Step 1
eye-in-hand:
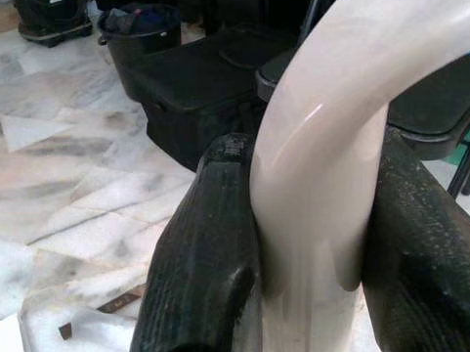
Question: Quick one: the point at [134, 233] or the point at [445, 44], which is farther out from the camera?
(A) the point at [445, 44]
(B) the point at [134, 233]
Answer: B

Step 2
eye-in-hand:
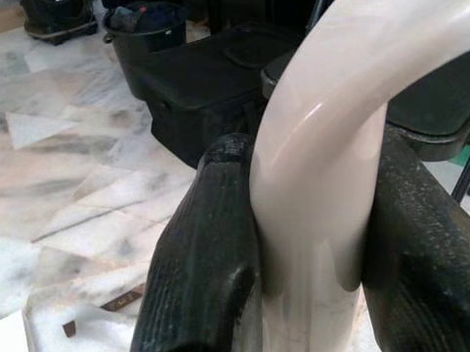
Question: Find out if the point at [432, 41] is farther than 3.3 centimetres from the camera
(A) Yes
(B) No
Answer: A

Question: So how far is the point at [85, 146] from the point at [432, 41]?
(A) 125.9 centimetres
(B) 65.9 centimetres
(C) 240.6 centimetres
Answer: A

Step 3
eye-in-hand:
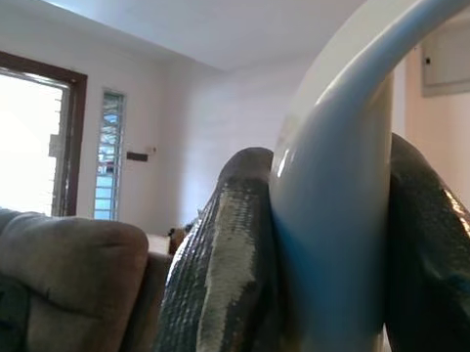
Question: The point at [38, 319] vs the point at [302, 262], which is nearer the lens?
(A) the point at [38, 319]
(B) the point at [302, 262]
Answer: B

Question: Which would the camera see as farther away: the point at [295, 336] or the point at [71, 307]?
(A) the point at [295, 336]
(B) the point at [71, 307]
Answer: B

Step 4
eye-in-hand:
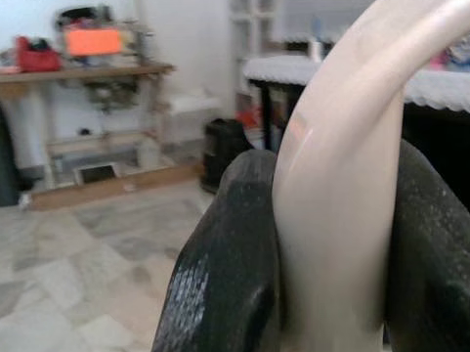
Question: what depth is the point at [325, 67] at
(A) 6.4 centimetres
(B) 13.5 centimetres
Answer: A

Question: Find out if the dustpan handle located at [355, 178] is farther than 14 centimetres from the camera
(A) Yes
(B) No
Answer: B

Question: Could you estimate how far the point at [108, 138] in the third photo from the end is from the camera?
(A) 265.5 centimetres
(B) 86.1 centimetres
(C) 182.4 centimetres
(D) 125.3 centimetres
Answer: D

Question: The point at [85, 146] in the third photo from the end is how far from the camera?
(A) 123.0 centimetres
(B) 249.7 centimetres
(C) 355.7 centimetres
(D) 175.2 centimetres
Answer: A

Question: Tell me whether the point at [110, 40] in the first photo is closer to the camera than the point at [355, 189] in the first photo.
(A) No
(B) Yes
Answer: A

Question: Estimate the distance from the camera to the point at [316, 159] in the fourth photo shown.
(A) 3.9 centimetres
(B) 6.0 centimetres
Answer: B

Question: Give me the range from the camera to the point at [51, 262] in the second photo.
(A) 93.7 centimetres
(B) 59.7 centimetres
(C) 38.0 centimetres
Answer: A

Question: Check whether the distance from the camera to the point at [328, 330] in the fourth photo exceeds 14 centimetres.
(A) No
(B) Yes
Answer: A

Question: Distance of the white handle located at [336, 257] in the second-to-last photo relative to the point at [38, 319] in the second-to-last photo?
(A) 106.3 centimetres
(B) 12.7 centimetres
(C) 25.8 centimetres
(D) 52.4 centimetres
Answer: A

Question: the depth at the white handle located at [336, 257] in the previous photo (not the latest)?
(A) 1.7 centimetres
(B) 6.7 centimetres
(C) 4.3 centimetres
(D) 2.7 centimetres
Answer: B

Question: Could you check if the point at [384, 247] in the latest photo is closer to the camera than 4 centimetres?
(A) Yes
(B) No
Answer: B

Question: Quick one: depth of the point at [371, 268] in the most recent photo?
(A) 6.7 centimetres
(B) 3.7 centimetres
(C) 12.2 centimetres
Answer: A

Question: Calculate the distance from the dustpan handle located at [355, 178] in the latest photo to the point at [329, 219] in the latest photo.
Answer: 0.8 centimetres

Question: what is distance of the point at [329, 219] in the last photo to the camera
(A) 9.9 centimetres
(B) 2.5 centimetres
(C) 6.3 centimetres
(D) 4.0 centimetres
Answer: C

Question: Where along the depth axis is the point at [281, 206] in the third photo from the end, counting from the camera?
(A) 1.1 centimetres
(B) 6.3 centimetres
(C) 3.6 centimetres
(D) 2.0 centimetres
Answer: B

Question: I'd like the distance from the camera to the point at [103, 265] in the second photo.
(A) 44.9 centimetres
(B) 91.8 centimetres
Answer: B

